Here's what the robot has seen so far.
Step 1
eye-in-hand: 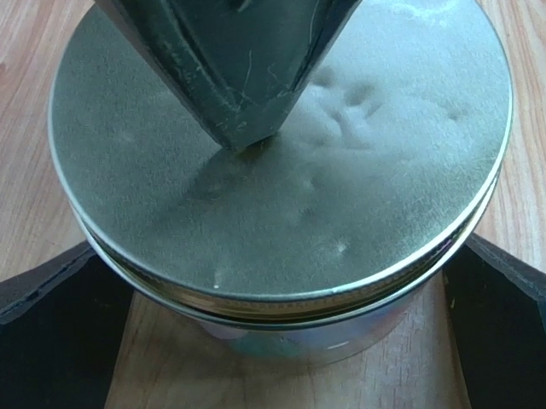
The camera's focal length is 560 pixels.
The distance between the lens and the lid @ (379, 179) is 9 cm.
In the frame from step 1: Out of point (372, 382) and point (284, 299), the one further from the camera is point (372, 382).
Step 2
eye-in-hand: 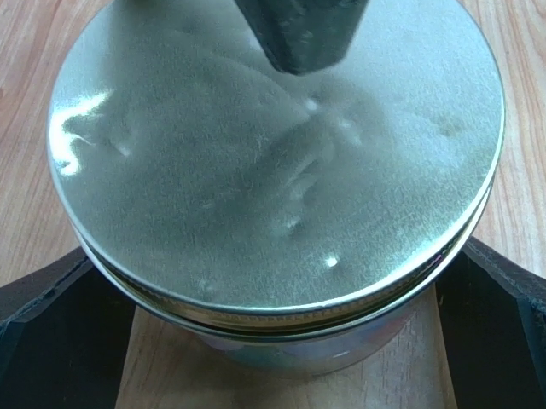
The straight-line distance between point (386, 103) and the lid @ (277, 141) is 2 cm.
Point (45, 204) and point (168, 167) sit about 9 cm from each other.
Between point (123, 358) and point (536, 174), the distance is 13 cm.
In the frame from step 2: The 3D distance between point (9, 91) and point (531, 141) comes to 17 cm.
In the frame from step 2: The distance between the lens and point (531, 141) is 17 cm.
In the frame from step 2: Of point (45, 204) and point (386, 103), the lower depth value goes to point (386, 103).
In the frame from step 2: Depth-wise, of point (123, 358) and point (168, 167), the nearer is point (168, 167).
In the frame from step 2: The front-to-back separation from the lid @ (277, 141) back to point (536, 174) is 7 cm.
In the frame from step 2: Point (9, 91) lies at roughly 19 cm from the camera.
